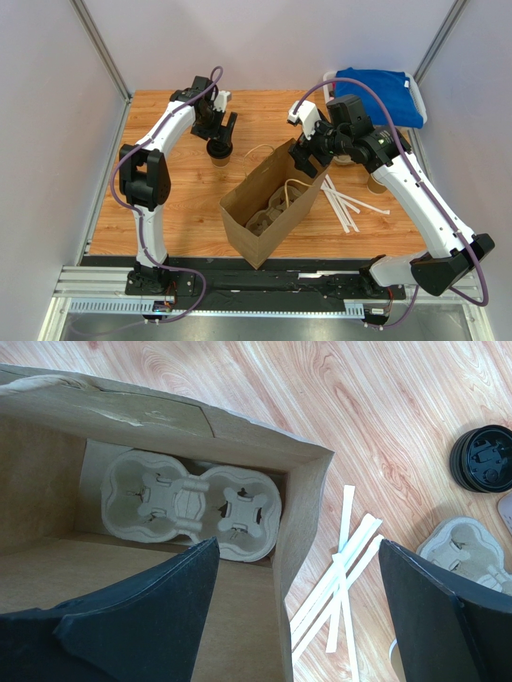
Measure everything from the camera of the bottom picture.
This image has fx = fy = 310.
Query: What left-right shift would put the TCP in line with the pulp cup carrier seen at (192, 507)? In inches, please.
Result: Left 5.1in
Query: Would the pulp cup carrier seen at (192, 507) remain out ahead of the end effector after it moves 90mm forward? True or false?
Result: True
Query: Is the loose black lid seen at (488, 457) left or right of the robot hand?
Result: Right
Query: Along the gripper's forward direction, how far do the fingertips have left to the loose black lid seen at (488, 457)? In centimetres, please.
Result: About 24.1cm
